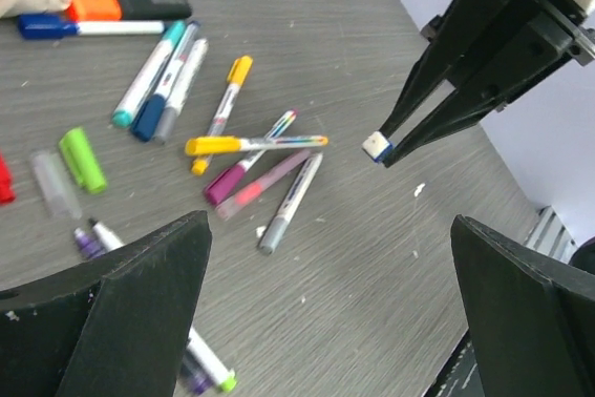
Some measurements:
Q: How far ahead of the fingertips is the blue-capped pen seen at (143, 127), measured along the gripper's pointing direction?
A: About 0.127 m.
Q: How far ahead of the fingertips is the green cap seen at (76, 147), measured along the gripper's pointing direction?
A: About 0.091 m.
Q: How far is the green cap seen at (76, 147) laterally from where the fingertips are?
A: Maybe 0.159 m to the left.
Q: Is it a move to the right to line the TCP up with the blue-capped pen seen at (143, 127)? True or false?
A: False.
